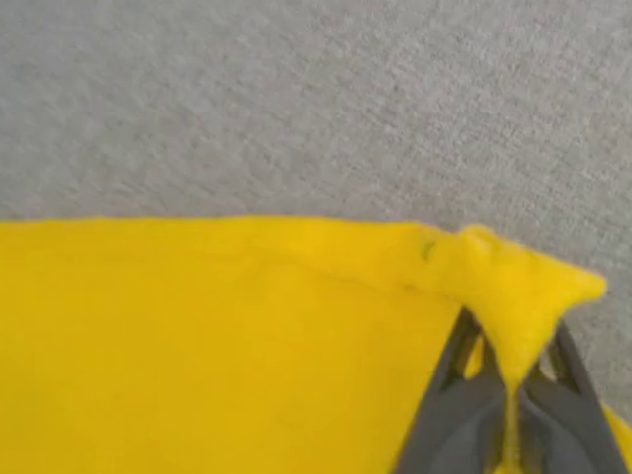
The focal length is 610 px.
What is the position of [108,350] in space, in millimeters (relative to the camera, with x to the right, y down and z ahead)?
(-44, 25, 150)

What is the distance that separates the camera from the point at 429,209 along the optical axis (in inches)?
5.35

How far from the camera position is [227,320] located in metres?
0.143

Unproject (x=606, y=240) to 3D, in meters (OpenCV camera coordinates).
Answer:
(0.062, 0.001, 0.121)

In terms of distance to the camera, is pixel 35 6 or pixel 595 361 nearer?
pixel 595 361

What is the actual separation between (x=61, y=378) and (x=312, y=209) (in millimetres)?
66

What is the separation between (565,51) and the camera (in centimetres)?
13.2

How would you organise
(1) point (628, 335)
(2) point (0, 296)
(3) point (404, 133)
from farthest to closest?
(2) point (0, 296)
(3) point (404, 133)
(1) point (628, 335)

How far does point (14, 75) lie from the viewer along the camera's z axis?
17.8cm

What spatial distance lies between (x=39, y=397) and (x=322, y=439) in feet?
0.212

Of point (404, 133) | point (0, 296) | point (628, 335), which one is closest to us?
point (628, 335)

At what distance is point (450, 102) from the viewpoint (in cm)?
13.8

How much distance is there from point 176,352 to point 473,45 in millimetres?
96

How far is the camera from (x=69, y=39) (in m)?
0.174

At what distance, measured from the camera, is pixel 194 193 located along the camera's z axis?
0.156 metres

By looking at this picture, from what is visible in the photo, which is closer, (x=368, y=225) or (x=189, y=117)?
(x=368, y=225)

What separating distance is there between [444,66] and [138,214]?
0.080 meters

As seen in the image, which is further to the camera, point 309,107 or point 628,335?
point 309,107

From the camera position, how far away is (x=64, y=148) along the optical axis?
16.9 centimetres

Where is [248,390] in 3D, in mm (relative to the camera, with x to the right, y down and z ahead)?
(-13, 33, 139)

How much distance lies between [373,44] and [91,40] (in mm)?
73

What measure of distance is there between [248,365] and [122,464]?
3.4 centimetres

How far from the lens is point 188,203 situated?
0.511 feet
